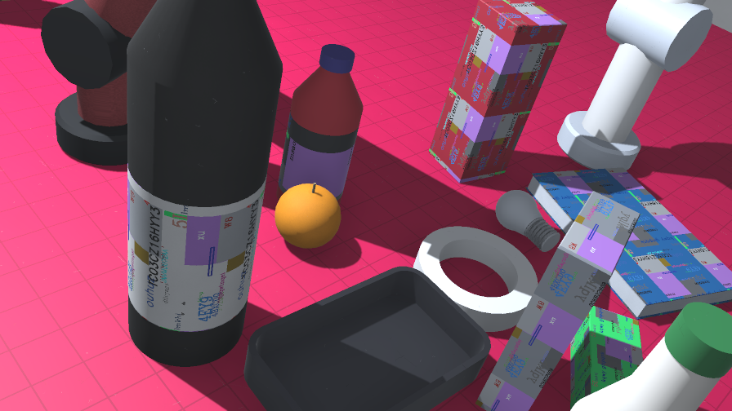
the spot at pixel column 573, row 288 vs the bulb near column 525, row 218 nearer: spot at pixel column 573, row 288
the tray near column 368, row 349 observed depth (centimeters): 54.0
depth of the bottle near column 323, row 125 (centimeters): 59.3
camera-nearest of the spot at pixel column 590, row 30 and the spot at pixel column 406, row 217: spot at pixel column 406, row 217
